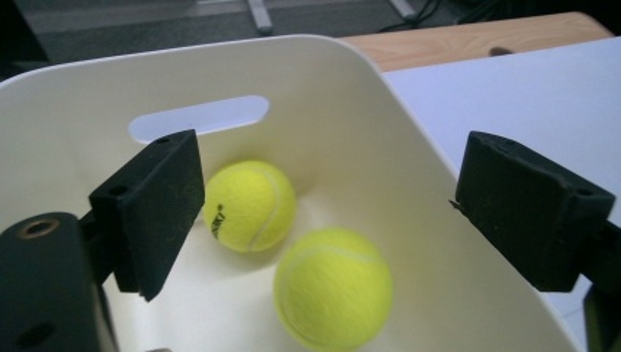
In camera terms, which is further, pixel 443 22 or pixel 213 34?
pixel 443 22

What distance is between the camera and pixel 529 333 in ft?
0.389

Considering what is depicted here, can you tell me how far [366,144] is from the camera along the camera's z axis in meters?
0.193

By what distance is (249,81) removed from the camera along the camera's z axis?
0.603 ft

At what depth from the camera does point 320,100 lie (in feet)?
0.672

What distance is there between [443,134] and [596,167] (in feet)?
0.587

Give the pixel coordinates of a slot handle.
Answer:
[198,116]

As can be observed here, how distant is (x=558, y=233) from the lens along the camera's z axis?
0.220 ft

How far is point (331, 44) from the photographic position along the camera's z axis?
174 mm

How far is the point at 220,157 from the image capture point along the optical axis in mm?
224

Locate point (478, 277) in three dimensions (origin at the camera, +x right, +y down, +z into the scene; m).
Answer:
(0.075, 0.046, 0.142)

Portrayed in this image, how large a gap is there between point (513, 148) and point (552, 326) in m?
0.070

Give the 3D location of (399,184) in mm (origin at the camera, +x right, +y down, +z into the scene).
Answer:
(49, 4, 177)

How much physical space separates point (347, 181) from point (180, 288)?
146 mm

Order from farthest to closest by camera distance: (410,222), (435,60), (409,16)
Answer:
1. (409,16)
2. (435,60)
3. (410,222)

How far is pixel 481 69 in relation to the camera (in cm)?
41.9

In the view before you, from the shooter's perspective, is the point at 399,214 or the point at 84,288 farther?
the point at 399,214

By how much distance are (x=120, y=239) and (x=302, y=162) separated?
193mm
